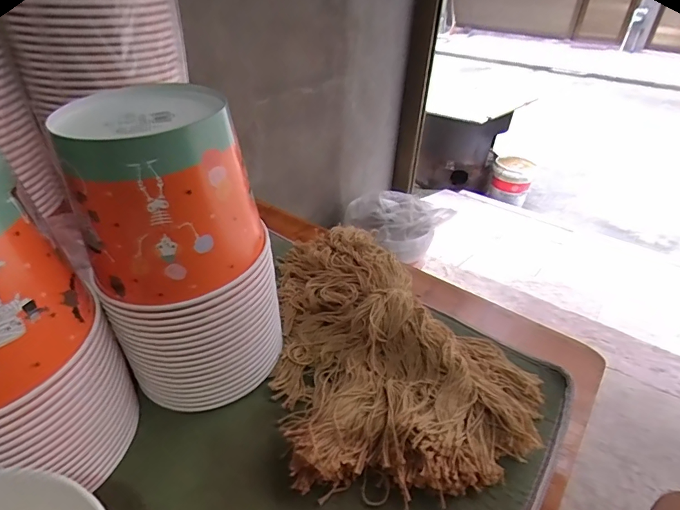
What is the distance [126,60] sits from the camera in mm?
419

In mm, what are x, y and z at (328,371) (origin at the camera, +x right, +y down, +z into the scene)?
(-12, 127, 455)

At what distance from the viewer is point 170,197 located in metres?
0.300

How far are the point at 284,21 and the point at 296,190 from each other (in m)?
0.445

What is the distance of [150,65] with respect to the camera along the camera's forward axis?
1.445 ft

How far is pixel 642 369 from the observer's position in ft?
4.678

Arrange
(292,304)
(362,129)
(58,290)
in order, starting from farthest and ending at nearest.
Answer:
(362,129) → (292,304) → (58,290)

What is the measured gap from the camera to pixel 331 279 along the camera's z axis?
1.633 ft

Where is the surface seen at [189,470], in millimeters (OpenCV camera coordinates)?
(-137, 196, 375)

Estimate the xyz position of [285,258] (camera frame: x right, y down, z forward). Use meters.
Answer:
(-0.081, 0.006, 0.625)

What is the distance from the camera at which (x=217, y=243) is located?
339 millimetres

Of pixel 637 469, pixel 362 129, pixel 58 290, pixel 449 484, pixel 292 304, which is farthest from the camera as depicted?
pixel 362 129

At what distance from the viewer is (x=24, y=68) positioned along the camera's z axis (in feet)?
1.370

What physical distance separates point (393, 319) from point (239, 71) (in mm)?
766

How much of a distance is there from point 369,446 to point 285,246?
358mm

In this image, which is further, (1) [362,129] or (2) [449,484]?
(1) [362,129]

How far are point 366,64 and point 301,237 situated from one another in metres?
0.860

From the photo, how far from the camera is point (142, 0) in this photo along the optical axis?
414mm

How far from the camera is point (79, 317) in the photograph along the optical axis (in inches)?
12.42

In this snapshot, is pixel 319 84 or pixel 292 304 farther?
pixel 319 84

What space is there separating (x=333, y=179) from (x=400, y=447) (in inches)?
45.36

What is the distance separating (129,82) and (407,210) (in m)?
1.047

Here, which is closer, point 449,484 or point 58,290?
point 58,290
